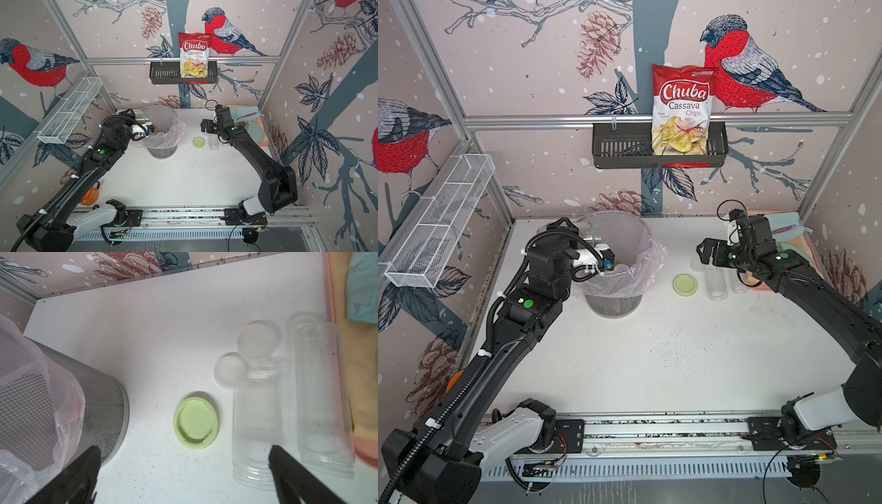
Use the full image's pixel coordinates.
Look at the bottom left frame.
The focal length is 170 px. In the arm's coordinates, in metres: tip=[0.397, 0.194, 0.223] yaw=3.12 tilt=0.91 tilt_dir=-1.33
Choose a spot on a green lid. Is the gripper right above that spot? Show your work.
Green lid: pixel (196, 420)
Where the gripper would land: (226, 442)
Error right in the image ≈ -0.048 m
Error up in the image ≈ 0.032 m
Image right, in the arm's axes = (cos(yaw), sin(yaw)) = (cos(3.12), sin(3.12)) = (-1.000, 0.022)
Image up, in the arm's axes = (-sin(yaw), cos(yaw)) = (-0.022, -1.000)
Move = error right * image right + error up * image up = -0.048 * (-1.000, 0.022) + 0.032 * (-0.022, -1.000) = (0.047, -0.033) m
New position = tip + move = (0.397, 0.194) + (0.047, -0.033) = (0.444, 0.161) m
Length of the move = sqrt(0.047^2 + (-0.033)^2) = 0.057 m
Lined up (within 0.02 m)? 0.057 >= 0.02, so no
